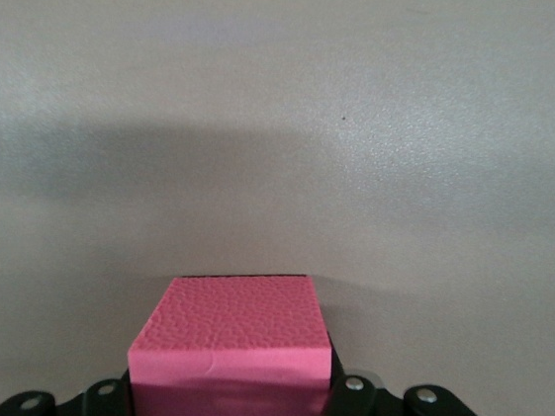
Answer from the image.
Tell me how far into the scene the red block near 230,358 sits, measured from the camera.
Approximately 0.111 m
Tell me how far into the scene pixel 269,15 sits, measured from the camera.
Approximately 0.152 m
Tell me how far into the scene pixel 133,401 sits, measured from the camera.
Approximately 0.115 m
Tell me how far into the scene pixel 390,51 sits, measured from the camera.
Approximately 0.155 m
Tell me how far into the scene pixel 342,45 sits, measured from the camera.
Approximately 0.154 m
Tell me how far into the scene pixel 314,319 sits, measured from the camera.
Approximately 0.130 m
